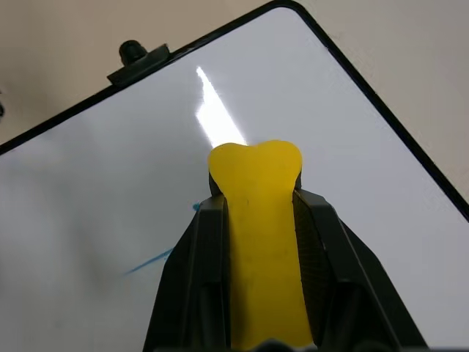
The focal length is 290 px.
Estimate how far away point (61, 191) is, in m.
0.129
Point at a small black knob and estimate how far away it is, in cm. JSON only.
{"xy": [130, 50], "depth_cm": 14.0}
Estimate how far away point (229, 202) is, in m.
0.094
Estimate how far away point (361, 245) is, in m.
0.070
